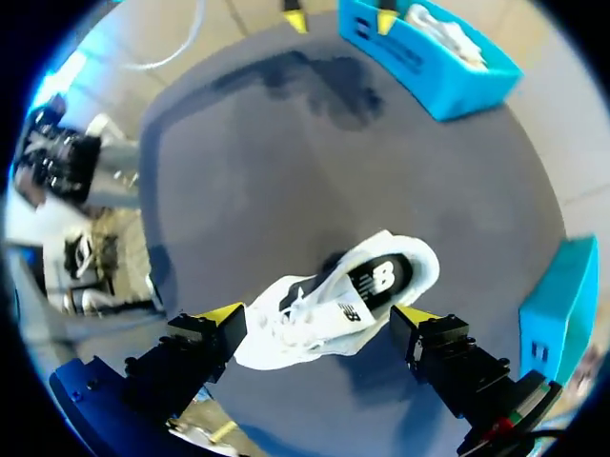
How far is pixel [352, 106] to the white shoe at [343, 308]?

I'd say 325 millimetres.

What depth does the camera see pixel [352, 106] at?

Approximately 301 millimetres.

Hey, which is nearer the camera, the white shoe at [343, 308] or pixel [288, 268]?

The white shoe at [343, 308] is in front.

Which would the camera see as farther away: pixel [326, 187] or pixel [202, 327]?

Pixel [326, 187] lies farther out.

distance camera pixel [342, 389]

I'd estimate 255 millimetres.

Measure how far pixel [202, 327] and pixel [283, 152] are from each other.

Best guess: 292 millimetres.

Now find how far pixel [342, 389] is from pixel [363, 371].

The distance is about 50 millimetres.

How far is pixel [326, 187] to pixel [288, 268]?

That's roughly 132 millimetres.

